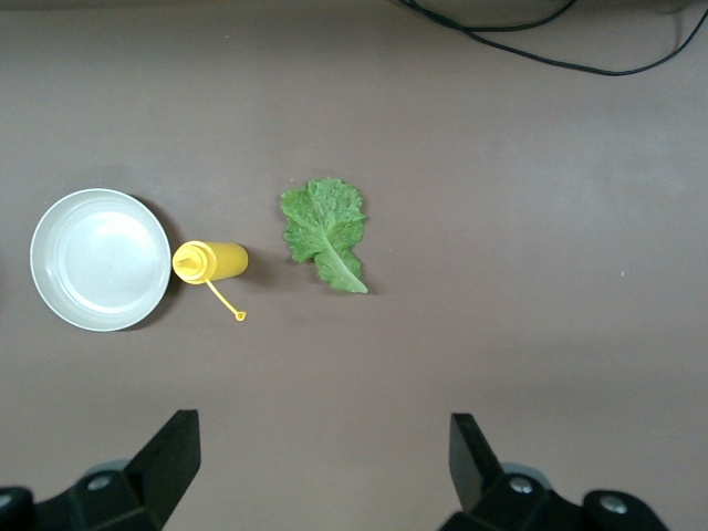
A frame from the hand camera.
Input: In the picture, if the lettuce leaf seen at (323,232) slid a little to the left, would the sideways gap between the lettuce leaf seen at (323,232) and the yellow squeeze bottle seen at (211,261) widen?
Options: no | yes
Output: no
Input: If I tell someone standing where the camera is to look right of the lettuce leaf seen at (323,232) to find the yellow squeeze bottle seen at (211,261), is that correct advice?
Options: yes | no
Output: no
